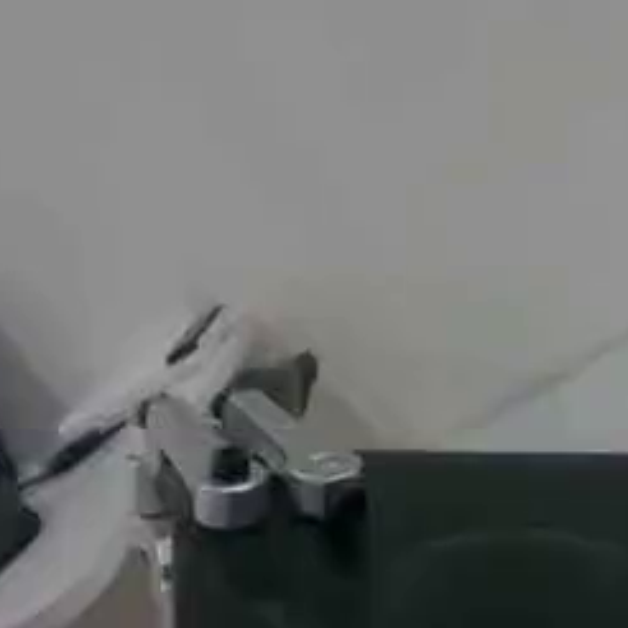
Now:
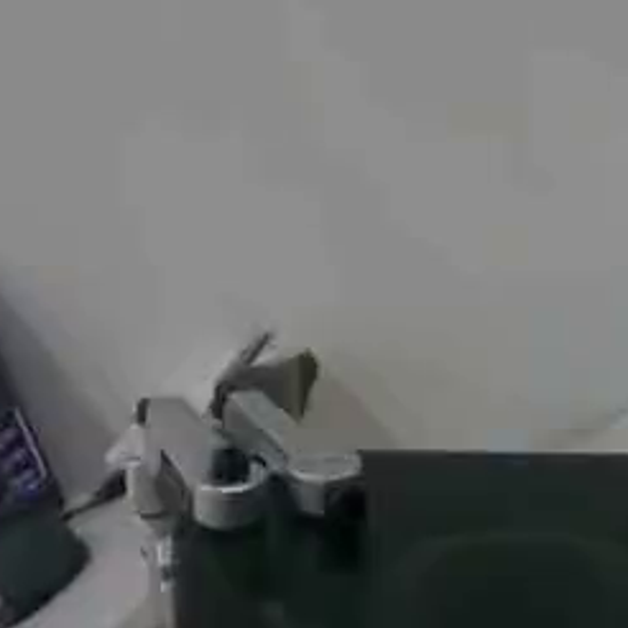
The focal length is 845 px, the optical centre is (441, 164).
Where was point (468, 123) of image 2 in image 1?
[413, 95]
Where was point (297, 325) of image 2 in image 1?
[248, 296]
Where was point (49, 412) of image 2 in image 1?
[0, 387]
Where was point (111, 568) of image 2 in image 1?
[63, 535]
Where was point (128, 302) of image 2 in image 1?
[78, 276]
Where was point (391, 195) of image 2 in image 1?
[339, 166]
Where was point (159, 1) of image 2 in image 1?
out of view
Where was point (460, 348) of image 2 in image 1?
[409, 315]
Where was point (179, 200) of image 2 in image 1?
[127, 173]
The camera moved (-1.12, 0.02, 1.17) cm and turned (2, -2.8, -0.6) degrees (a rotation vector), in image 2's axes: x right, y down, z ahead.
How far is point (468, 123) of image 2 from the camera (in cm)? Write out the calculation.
Same point in image 1: (413, 95)
Lens distortion: small
With the camera's turn undone = (413, 95) rotated by (-2, 2.8, 0.6) degrees = (455, 125)
Disparity in x = 455 − 468 = -13 px
Pixels from centre = 455 − 441 = 14 px
Depth = (focal length × move right − pixels from centre × move ahead) / disparity = (845 × (-1.12) − 14 × 1.17) / (-13) = (-946.4 − 16.38) / (-13) = -962.78 / (-13) = 74.1 cm
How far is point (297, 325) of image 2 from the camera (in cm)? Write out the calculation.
Same point in image 1: (248, 296)
Lens distortion: small
With the camera's turn undone = (248, 296) rotated by (-2, 2.8, 0.6) degrees = (288, 323)
Disparity in x = 288 − 297 = -9 px, too small to triangulate
Depth by eye ≈ 79.8 cm
